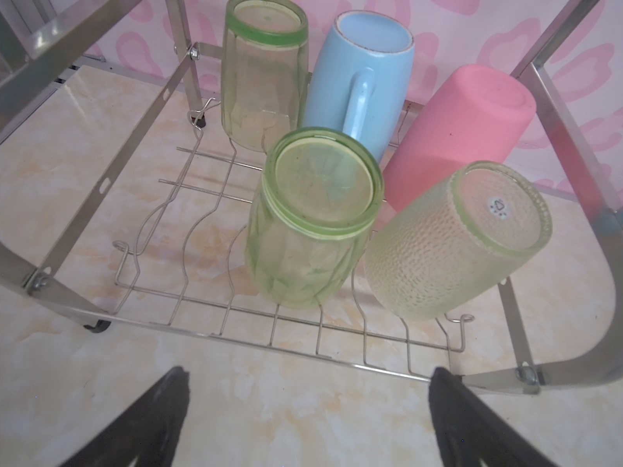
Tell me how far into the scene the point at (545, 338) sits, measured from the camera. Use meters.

Approximately 0.281 meters.

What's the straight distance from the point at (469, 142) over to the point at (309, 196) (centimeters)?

Approximately 12.8 centimeters.

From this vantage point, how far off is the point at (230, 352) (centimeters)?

Approximately 21.3 centimeters.

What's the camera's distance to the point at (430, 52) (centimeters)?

Approximately 30.5 centimeters.

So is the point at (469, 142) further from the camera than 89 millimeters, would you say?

Yes.

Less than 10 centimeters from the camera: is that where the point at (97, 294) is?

No.

